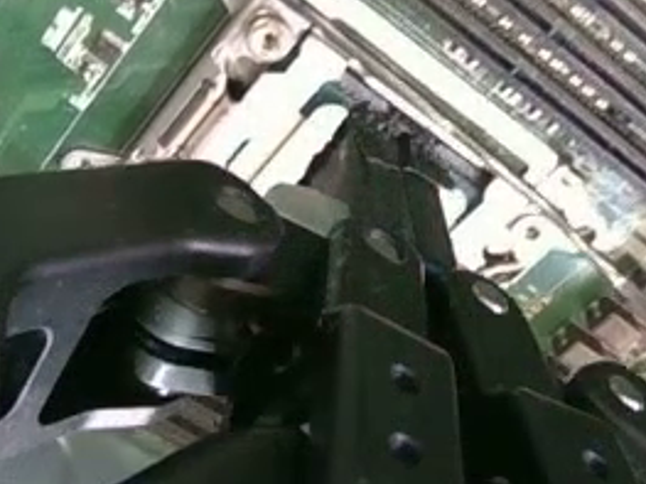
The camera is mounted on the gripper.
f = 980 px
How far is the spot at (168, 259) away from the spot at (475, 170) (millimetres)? Around 114 mm.
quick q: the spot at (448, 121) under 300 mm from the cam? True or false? true
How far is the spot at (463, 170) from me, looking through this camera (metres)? The depth is 0.203 m.
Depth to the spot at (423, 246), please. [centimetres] Looks like 13.4 cm.
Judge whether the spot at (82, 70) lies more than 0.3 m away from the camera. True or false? false
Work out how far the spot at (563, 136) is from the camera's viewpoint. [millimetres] The spot at (563, 136) sits about 199 mm away.
